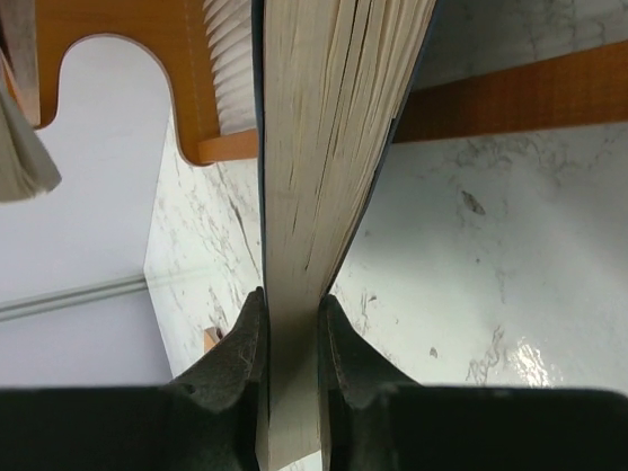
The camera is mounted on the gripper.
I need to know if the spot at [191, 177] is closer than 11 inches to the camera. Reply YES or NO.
NO.
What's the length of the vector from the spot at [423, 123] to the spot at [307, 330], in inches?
3.8 inches.
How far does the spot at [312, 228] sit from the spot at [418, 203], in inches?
4.2 inches.
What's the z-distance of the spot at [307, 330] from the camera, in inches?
5.2 inches.
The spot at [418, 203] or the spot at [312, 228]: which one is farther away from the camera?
The spot at [418, 203].
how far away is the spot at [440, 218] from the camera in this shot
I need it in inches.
8.0 inches.
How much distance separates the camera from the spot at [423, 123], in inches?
6.9 inches.
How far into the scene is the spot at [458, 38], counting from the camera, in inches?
7.0 inches.
